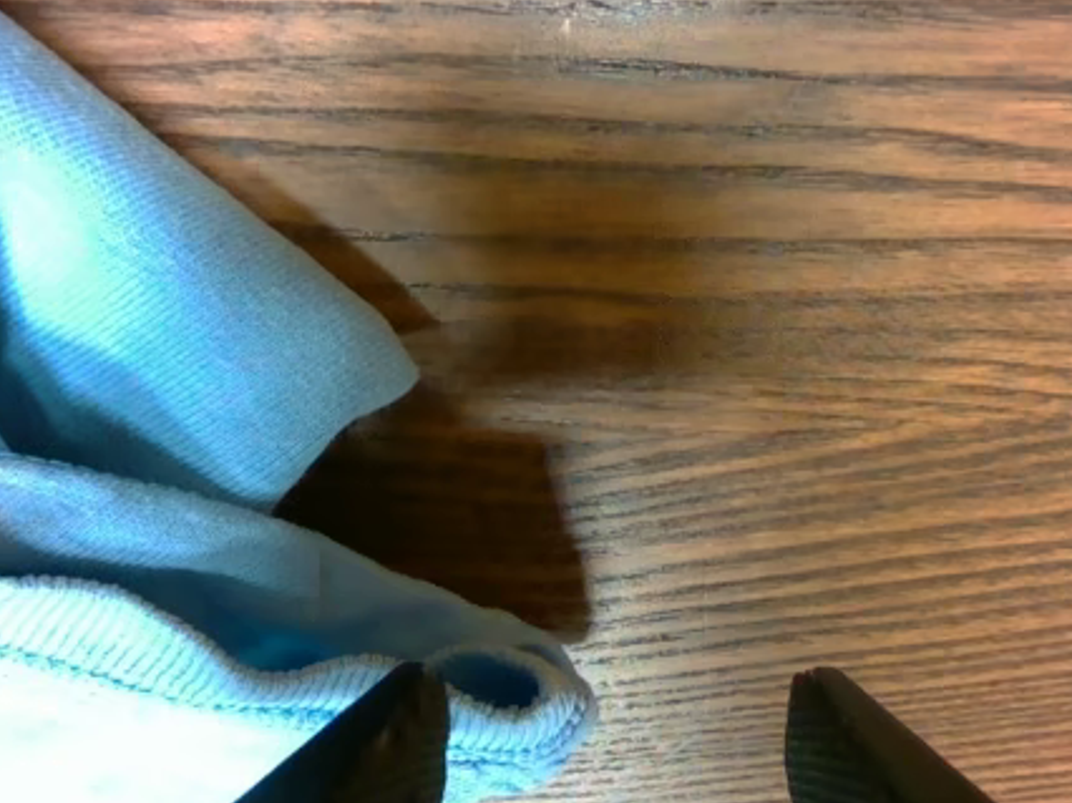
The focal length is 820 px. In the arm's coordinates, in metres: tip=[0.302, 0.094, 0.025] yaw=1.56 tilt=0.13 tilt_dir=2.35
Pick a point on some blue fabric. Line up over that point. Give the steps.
Blue fabric: pixel (99, 638)
Spot straight below the gripper: (594, 565)
Gap right in the picture ≈ -0.057 m
Gap up in the picture ≈ 0.010 m (measured in the arm's xy plane; from this camera angle, the point appears below the landing spot)
Picture right, in the arm's axes = (cos(yaw), sin(yaw)) = (cos(1.56), sin(1.56)) = (0.011, 1.000)
Picture up, in the arm's axes = (-sin(yaw), cos(yaw)) = (-1.000, 0.011)
Move = gap right × picture right + gap up × picture up = -0.057 × (0.011, 1.000) + 0.010 × (-1.000, 0.011) = (-0.011, -0.057) m
New position = tip + move = (0.302, 0.094) + (-0.011, -0.057) = (0.291, 0.037) m
Length of the move = √((-0.011)² + (-0.057)²) = 0.058 m
Lined up before the move (within 0.02 m)? 0.058 ≥ 0.02, so no
